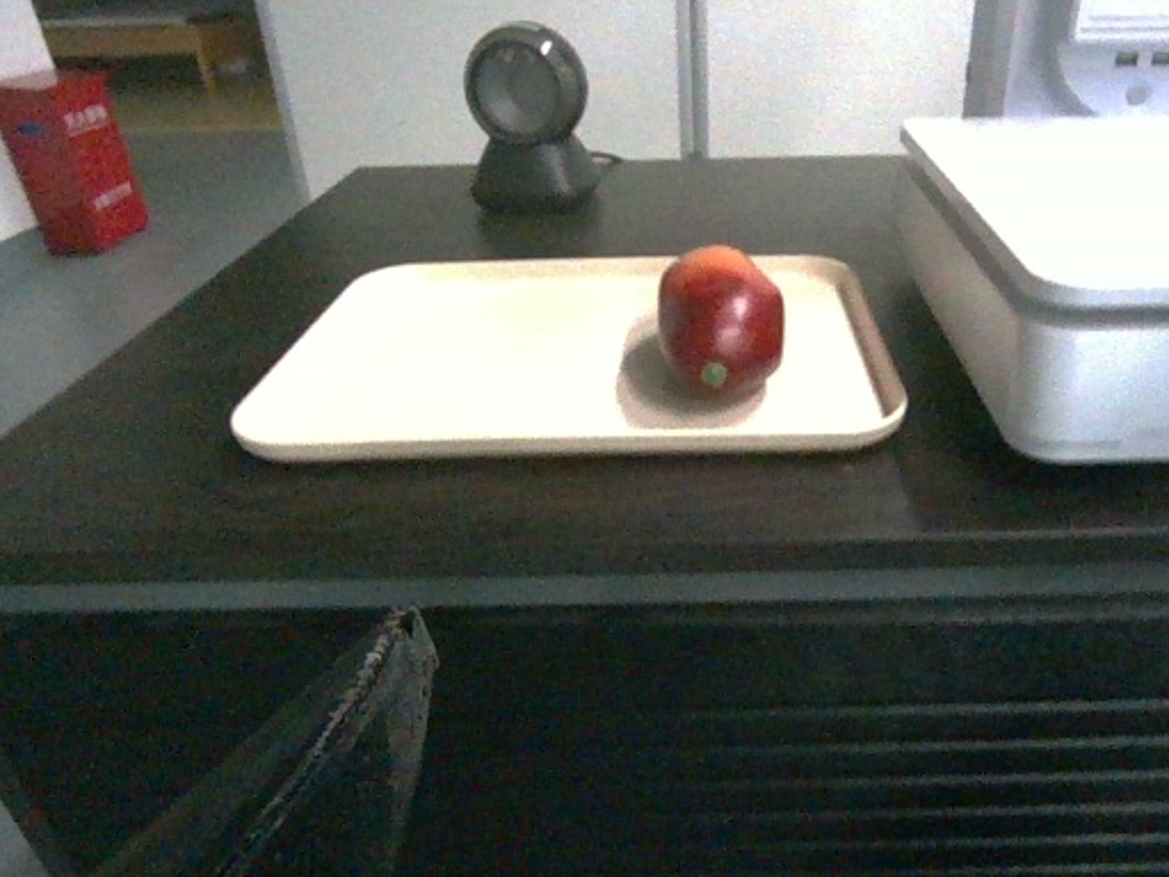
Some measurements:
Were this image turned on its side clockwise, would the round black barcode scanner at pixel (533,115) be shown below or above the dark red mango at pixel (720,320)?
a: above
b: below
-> a
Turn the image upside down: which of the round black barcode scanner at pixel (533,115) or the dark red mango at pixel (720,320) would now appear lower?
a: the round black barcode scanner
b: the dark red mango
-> a
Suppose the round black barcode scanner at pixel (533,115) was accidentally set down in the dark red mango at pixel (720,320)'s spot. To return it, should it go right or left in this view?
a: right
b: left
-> b
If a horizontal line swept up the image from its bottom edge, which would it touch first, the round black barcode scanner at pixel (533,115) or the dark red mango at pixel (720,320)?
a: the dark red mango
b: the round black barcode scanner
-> a
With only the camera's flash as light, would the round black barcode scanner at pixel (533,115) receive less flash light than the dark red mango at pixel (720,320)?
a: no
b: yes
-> b
